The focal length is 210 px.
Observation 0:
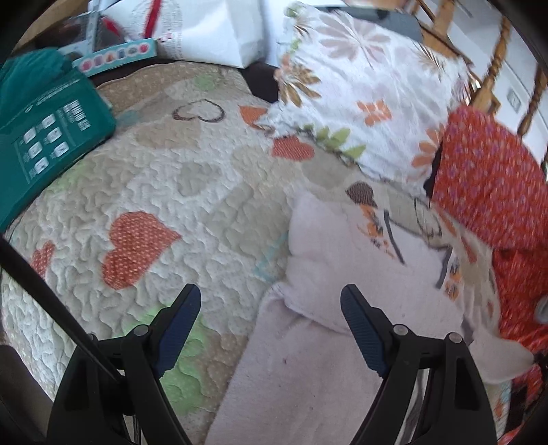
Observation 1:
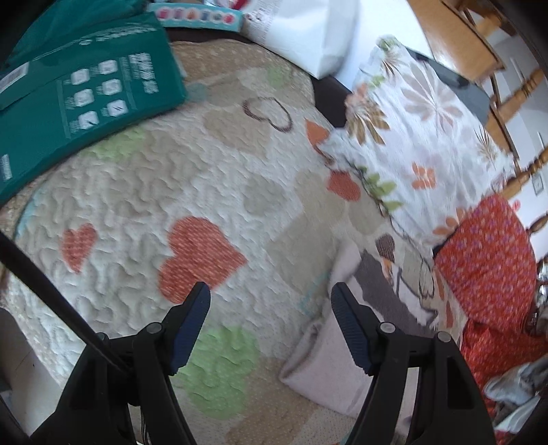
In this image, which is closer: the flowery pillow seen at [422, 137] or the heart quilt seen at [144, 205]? the heart quilt
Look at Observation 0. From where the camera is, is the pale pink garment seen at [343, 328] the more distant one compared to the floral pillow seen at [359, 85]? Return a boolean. false
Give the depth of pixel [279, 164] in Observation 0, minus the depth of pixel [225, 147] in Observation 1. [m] 0.067 m
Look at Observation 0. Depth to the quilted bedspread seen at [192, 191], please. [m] 0.251 m
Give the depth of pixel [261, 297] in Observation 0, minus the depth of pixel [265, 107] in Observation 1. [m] -0.165 m
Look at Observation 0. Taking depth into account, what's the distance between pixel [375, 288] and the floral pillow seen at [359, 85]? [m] 0.398 m
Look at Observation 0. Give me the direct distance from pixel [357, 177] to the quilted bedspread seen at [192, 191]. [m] 0.312 m
